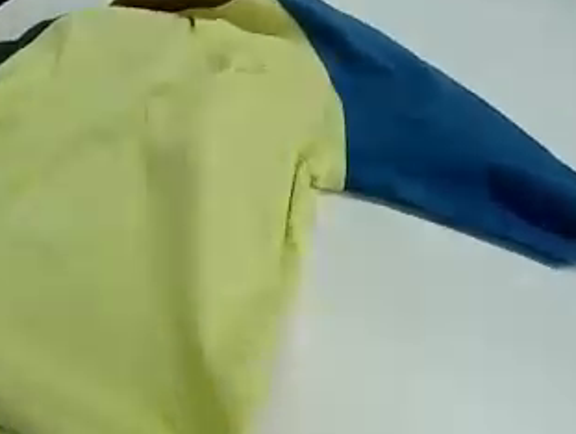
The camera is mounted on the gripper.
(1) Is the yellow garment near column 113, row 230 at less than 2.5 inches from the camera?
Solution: No.
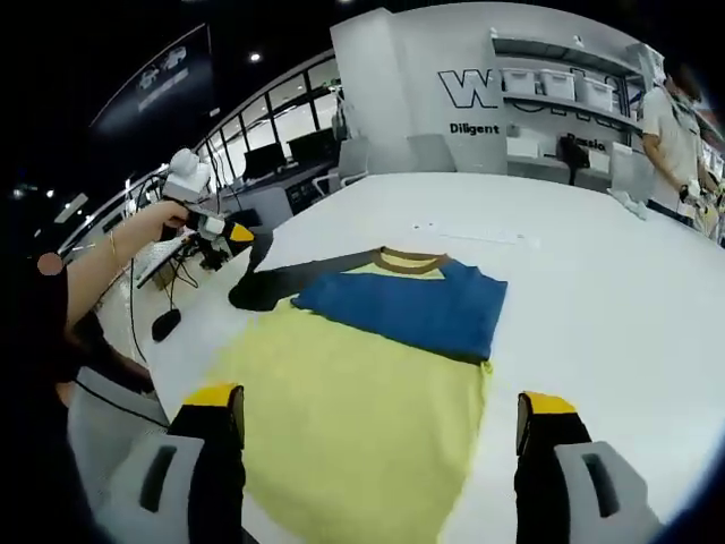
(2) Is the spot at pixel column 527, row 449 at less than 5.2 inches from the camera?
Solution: Yes.
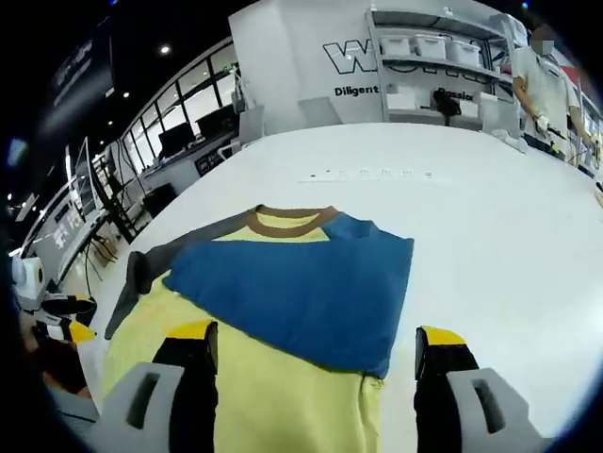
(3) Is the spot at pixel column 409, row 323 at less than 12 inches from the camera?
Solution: Yes.
